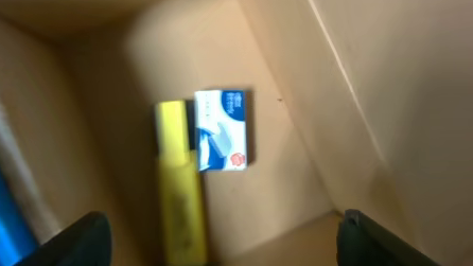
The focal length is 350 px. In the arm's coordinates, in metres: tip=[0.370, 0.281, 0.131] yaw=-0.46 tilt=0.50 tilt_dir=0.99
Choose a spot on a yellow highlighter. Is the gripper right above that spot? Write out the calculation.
Yellow highlighter: at (177, 159)
Spot straight below the gripper: (209, 176)
Gap right in the picture: about -0.021 m
Gap up in the picture: about 0.013 m
Picture right, in the arm's axes = (cos(yaw), sin(yaw)) = (cos(-0.46), sin(-0.46)) = (0.896, -0.444)
Picture up, in the arm's axes = (-sin(yaw), cos(yaw)) = (0.444, 0.896)
Move = gap right * picture right + gap up * picture up = -0.021 * (0.896, -0.444) + 0.013 * (0.444, 0.896) = (-0.013, 0.021) m
Target = tip + move = (0.370, 0.281) + (-0.013, 0.021) = (0.357, 0.302) m
Length of the move = sqrt((-0.013)^2 + 0.021^2) = 0.025 m
Lined up (within 0.02 m)? 0.025 >= 0.02, so no
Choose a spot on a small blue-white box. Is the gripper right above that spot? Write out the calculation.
Small blue-white box: at (220, 103)
Spot straight below the gripper: (209, 176)
Gap right in the picture: about 0.006 m
Gap up in the picture: about 0.050 m
Picture right, in the arm's axes = (cos(yaw), sin(yaw)) = (cos(-0.46), sin(-0.46)) = (0.896, -0.444)
Picture up, in the arm's axes = (-sin(yaw), cos(yaw)) = (0.444, 0.896)
Move = gap right * picture right + gap up * picture up = 0.006 * (0.896, -0.444) + 0.050 * (0.444, 0.896) = (0.028, 0.042) m
Target = tip + move = (0.370, 0.281) + (0.028, 0.042) = (0.398, 0.323) m
Length of the move = sqrt(0.028^2 + 0.042^2) = 0.050 m
Lined up (within 0.02 m)? 0.050 >= 0.02, so no
